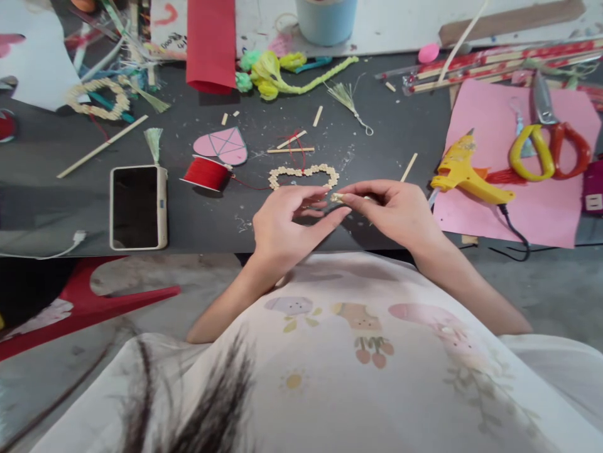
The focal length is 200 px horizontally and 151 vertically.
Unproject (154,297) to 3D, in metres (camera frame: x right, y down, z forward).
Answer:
(-0.712, 0.464, 1.060)

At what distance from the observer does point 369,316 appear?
17.4 centimetres

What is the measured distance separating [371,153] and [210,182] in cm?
23.7

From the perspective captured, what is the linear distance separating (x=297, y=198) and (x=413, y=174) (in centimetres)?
19.9

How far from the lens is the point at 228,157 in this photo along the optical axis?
317 millimetres

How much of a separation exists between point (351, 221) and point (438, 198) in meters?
0.131

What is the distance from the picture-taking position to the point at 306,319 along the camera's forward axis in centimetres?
17.2

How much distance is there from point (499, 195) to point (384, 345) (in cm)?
28.8

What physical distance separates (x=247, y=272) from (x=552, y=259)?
150.5 cm

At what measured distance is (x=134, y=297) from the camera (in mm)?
958

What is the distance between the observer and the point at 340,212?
19.7 cm

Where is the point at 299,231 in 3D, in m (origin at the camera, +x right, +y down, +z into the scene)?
(-0.001, 0.006, 0.199)

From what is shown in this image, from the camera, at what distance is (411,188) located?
18.3 cm

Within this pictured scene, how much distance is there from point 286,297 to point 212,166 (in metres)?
0.243

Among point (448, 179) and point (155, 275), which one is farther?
point (155, 275)

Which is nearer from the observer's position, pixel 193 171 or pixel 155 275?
pixel 193 171

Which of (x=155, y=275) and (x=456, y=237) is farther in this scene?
(x=155, y=275)

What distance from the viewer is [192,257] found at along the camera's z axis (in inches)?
44.53

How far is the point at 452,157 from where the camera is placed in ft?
0.829

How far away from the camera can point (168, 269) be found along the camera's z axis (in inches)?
45.62

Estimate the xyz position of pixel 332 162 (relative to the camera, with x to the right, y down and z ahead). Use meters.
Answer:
(0.048, -0.128, 0.297)
